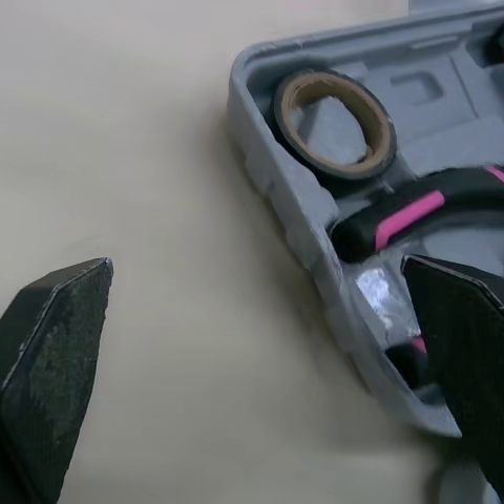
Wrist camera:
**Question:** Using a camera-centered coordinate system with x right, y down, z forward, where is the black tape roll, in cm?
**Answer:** (1.9, -5.4, 13.6)

